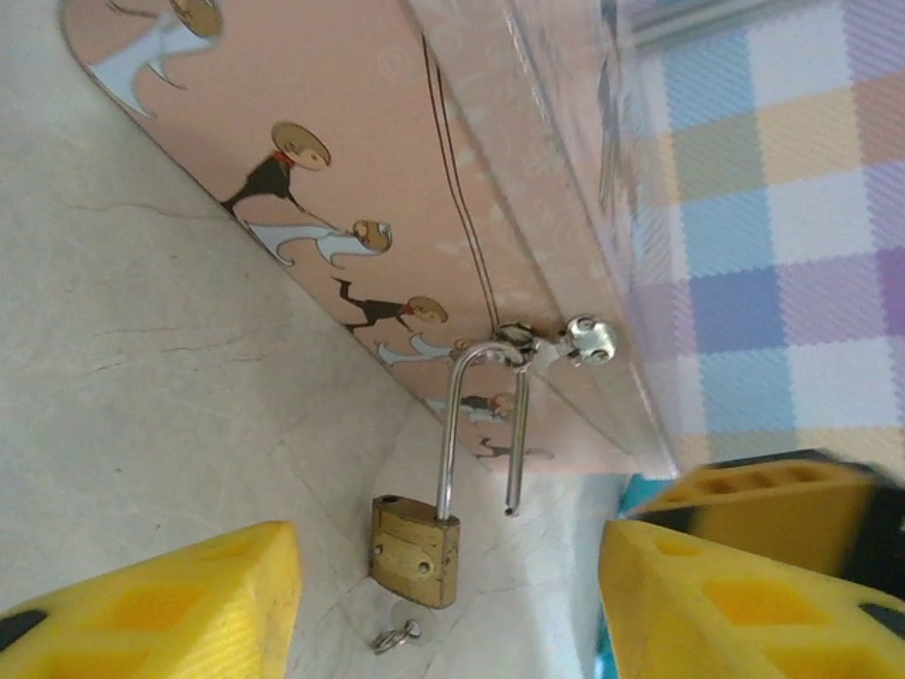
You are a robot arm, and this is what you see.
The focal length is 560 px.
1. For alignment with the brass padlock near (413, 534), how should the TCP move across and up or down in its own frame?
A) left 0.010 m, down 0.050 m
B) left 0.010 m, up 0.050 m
A) left 0.010 m, down 0.050 m
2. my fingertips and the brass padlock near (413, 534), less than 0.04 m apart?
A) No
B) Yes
A) No
